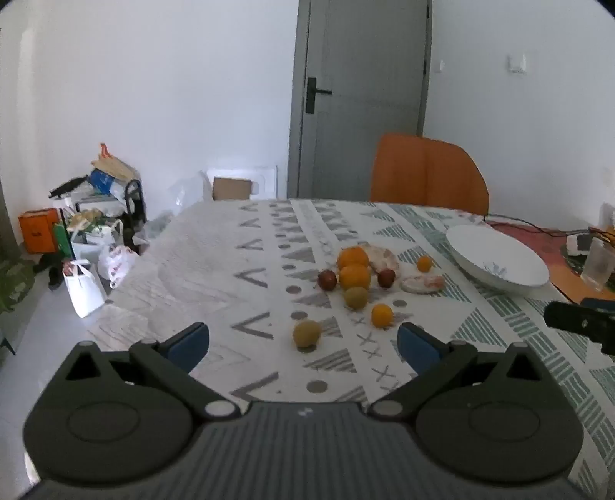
Of point [409, 354] and point [248, 127], the camera is farther from point [248, 127].
The range from the camera to point [137, 117] is 147 cm.
The distance between the camera and point [352, 54] comes out to 144 cm.
In this image, the depth of point [243, 120] is roughly 160 cm.
